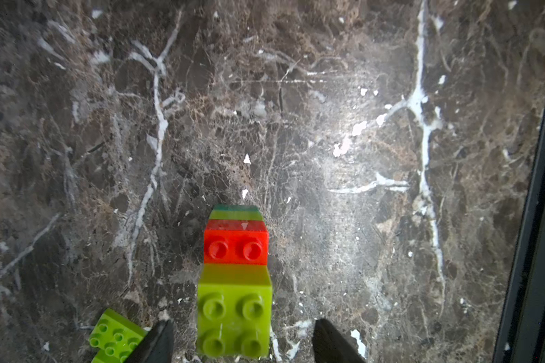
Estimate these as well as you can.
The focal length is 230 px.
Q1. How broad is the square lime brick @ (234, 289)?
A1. About 3 centimeters, judging by the image.

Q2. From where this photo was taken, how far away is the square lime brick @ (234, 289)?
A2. 10 centimeters from the camera.

